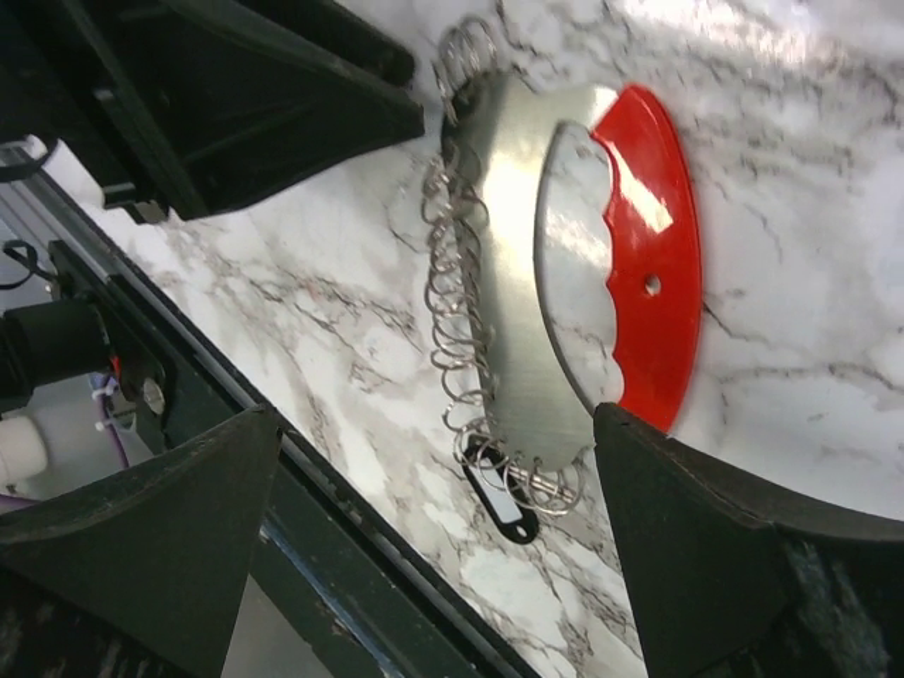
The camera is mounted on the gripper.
The gap from the gripper tips to the grey coil is around 10.1 centimeters.
